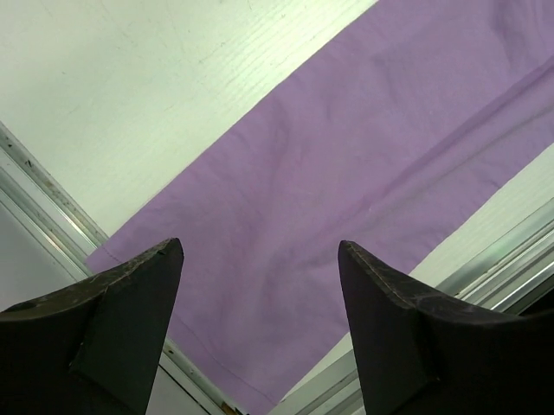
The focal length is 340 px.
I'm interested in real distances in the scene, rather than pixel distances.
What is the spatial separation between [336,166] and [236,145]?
73 mm

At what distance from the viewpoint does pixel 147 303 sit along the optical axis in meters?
0.113

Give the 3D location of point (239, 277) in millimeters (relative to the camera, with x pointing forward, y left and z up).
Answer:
(256, 23, -51)

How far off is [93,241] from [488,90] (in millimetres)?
313

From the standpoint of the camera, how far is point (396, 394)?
82mm

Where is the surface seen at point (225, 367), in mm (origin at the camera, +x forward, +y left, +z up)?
(275, 37, -128)

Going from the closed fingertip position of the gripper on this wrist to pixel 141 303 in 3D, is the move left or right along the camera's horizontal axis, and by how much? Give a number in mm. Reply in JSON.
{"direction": "left", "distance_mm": 36}

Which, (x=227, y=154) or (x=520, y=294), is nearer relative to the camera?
(x=227, y=154)

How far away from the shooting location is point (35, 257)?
0.823 feet

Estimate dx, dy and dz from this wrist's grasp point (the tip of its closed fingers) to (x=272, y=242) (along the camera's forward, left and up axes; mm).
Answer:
(104, -7, -7)

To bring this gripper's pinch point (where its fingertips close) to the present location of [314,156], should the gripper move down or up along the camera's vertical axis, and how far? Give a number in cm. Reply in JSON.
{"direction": "up", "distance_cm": 5.5}

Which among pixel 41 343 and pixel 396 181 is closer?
pixel 41 343

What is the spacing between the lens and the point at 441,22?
0.769ft

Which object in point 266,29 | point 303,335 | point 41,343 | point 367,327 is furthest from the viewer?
point 303,335

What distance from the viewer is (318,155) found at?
244 mm

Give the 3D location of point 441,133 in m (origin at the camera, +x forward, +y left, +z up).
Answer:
(0.250, -0.127, 0.057)

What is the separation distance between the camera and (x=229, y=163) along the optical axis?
0.239 m

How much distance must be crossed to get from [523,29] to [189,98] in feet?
0.795

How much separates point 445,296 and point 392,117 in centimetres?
18.6

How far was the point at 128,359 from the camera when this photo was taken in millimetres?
99

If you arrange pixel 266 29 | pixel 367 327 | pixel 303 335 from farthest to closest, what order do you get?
1. pixel 303 335
2. pixel 266 29
3. pixel 367 327

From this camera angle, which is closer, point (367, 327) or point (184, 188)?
point (367, 327)

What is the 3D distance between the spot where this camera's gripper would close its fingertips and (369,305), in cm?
5.9

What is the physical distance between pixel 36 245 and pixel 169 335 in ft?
0.397

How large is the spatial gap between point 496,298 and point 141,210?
0.303 m

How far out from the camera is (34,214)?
250 millimetres

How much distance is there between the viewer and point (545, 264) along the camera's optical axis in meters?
0.291
